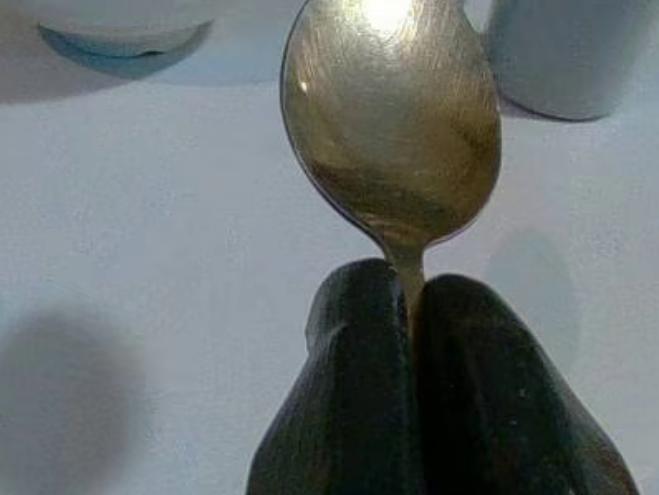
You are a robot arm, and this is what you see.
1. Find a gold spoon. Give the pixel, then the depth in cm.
x=393, y=98, 11.6 centimeters
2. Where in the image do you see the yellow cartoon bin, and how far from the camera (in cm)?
I can't tell, because I don't see any yellow cartoon bin.
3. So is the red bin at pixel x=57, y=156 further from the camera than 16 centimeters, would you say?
There isn't a red bin in this view.
